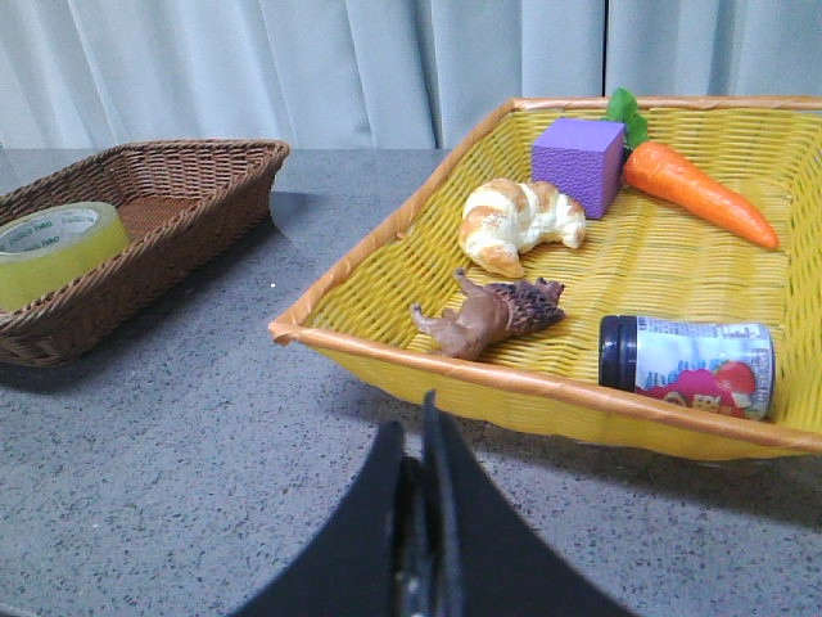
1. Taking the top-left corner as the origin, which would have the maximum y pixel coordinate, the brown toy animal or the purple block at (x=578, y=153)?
The brown toy animal.
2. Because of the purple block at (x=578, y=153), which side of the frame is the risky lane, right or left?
Right.
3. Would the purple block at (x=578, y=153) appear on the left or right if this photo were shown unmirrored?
Right.
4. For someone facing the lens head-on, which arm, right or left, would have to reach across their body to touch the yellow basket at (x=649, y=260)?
Right.
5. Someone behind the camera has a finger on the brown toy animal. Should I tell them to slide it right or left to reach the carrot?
Right.
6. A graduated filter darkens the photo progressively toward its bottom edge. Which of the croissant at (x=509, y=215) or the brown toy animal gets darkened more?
The brown toy animal.
